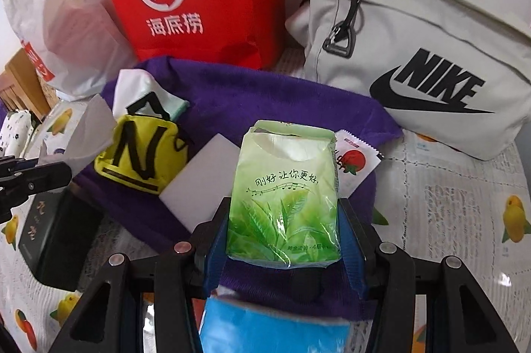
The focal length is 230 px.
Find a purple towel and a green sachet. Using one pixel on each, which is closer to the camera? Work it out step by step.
Purple towel: pixel (229, 98), depth ≈ 27.4 cm
Green sachet: pixel (283, 203), depth ≈ 10.9 cm
Compare the depths: 10.9 < 27.4
Answer: green sachet
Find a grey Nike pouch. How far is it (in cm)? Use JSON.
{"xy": [460, 72], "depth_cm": 16.9}
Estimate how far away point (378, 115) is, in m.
0.217
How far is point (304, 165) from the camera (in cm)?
11.7
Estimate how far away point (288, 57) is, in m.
0.334
